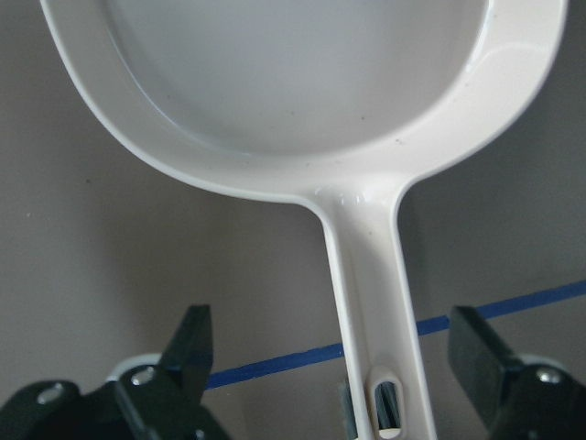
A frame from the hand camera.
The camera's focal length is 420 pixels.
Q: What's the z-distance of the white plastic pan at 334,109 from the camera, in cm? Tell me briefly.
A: Estimated at 22.8 centimeters.
